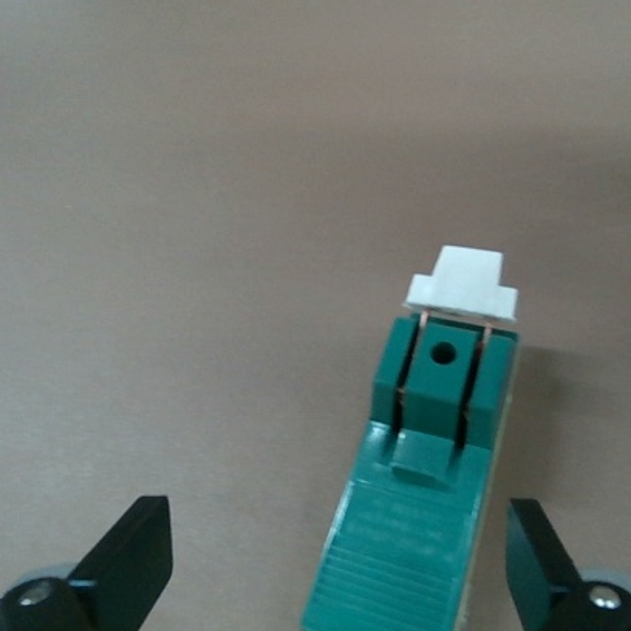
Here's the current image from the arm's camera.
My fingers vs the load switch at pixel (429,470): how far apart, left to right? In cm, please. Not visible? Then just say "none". right by 2.7 centimetres
